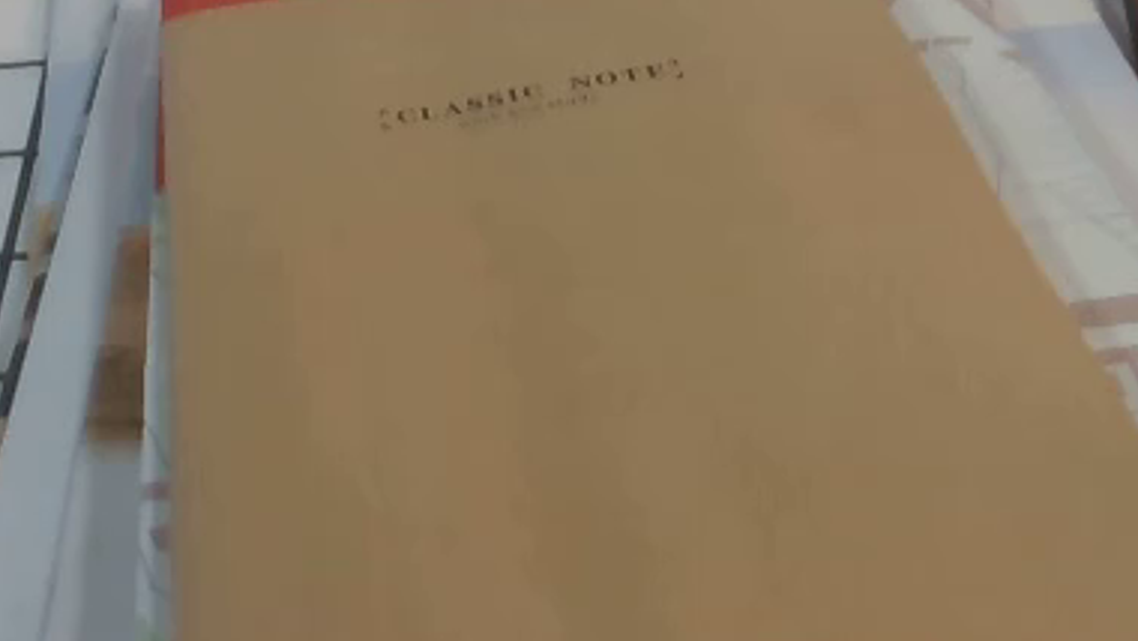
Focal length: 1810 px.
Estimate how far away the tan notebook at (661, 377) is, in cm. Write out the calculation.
True size ≈ 14.0 cm
Endpoints: (174, 438), (1072, 326)
Size in pixels = √((1072 − 174)² + (438 − 326)²) = 905 px
Depth = focal length × true size / size in pixels = 1810 × 14.0 / 905 = 28.0 cm
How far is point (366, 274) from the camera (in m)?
0.308
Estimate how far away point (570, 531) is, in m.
0.259
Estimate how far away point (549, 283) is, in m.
0.301
